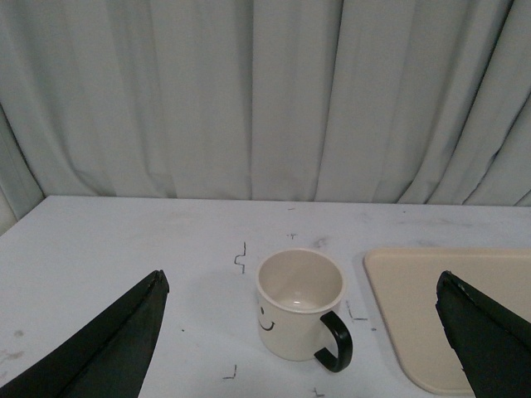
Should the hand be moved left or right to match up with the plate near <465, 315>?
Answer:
right
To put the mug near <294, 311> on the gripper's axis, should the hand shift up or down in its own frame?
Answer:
down
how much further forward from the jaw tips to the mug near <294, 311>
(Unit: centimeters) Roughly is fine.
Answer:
approximately 14 centimeters
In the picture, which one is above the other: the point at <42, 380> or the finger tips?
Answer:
the finger tips
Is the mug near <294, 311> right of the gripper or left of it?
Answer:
right
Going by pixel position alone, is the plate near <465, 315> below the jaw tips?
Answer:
yes
